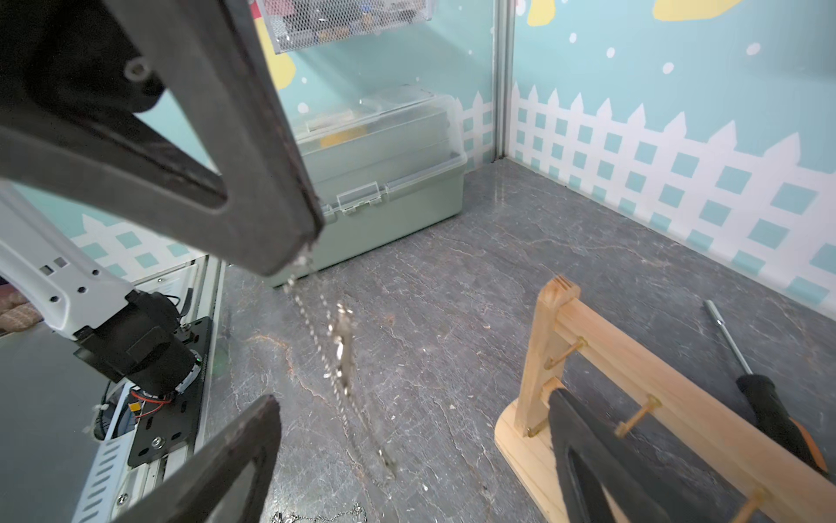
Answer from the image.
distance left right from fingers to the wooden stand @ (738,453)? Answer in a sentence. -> The lateral move that lines the hand up with the wooden stand is 13.9 centimetres right.
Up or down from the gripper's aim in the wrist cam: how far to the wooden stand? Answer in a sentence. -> In the wrist view, the vertical jog that puts the tool tip in line with the wooden stand is 3.9 centimetres down.
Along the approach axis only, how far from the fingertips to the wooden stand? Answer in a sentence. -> In the gripper's forward direction, the gap from the tips to the wooden stand measures 1.5 centimetres.
